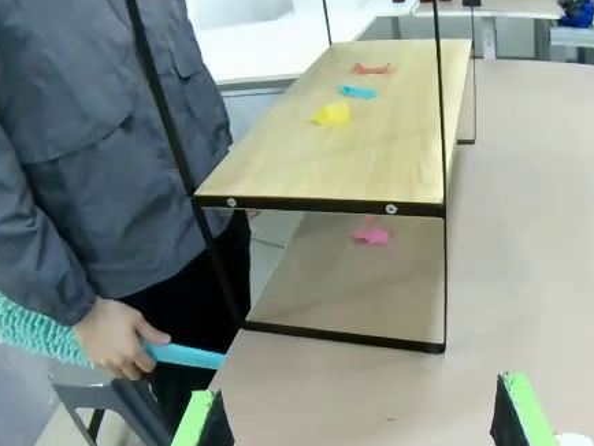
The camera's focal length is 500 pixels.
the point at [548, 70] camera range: 91 centimetres.
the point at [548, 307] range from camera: 43 centimetres.
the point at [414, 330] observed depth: 45 centimetres.
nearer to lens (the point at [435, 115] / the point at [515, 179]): The point at [435, 115].
